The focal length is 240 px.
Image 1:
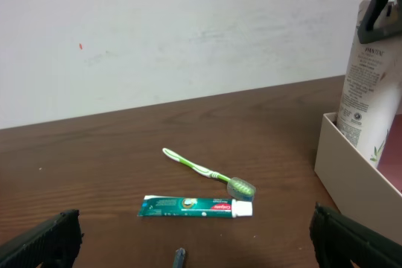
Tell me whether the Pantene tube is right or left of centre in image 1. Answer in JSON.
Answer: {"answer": "right"}
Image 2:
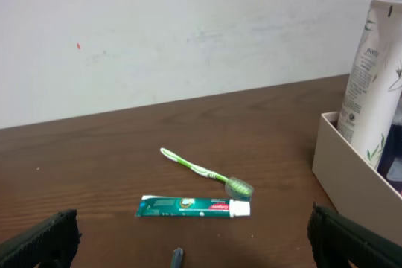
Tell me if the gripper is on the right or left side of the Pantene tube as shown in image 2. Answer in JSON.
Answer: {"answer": "left"}
